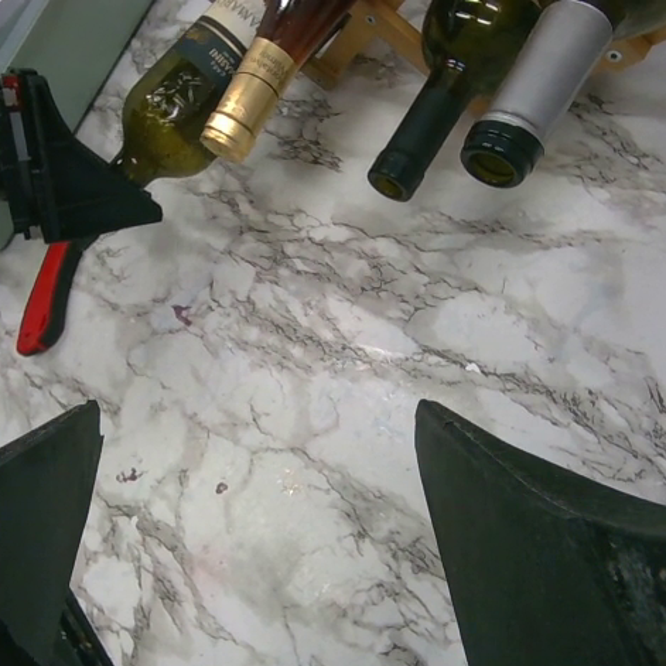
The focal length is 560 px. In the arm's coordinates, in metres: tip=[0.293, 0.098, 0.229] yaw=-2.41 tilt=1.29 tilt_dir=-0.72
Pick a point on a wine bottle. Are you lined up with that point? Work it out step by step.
Wine bottle: at (293, 28)
Going straight down, the gripper lands at: (414, 504)
Gap right in the image ≈ -0.009 m
Gap up in the image ≈ 0.230 m
Image right, in the arm's axes = (cos(yaw), sin(yaw)) = (cos(-2.41), sin(-2.41)) = (-0.744, -0.668)
Image up, in the arm's axes = (-sin(yaw), cos(yaw)) = (0.668, -0.744)
Move = gap right · image right + gap up · image up = -0.009 · (-0.744, -0.668) + 0.230 · (0.668, -0.744) = (0.160, -0.165) m
Target = tip + move = (0.293, 0.098) + (0.160, -0.165) = (0.453, -0.067) m
Length of the move = √(0.160² + (-0.165)²) = 0.230 m
Lined up (within 0.02 m)? 0.230 ≥ 0.02, so no
